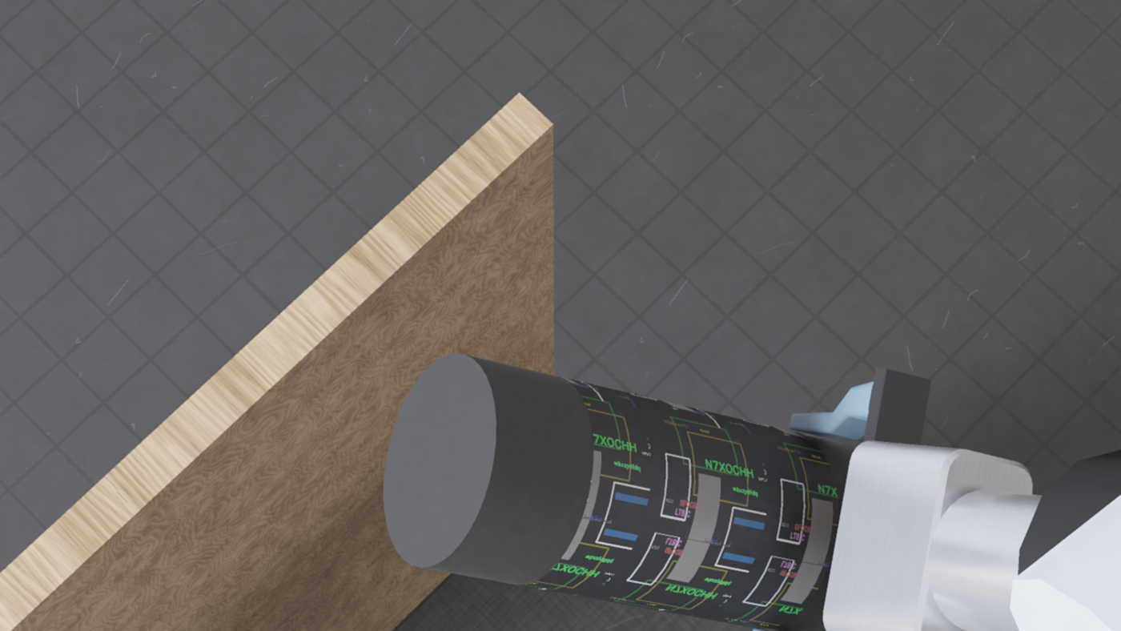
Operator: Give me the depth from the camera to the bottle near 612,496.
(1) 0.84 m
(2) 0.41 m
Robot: 1
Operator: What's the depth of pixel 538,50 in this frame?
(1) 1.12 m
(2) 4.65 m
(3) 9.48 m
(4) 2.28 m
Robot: 4
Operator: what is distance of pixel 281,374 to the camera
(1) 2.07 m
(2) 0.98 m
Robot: 2
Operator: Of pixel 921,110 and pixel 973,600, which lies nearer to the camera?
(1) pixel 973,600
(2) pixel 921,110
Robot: 1
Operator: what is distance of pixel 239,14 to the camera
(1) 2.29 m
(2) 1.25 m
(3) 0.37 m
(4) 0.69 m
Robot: 1
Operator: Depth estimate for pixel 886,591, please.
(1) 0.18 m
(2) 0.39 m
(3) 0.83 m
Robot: 3
